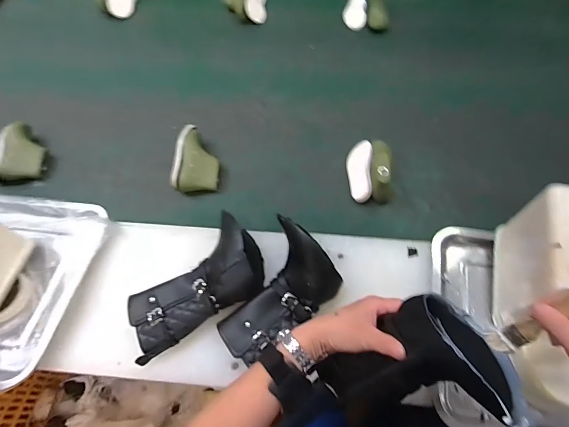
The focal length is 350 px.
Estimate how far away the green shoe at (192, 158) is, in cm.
71.8
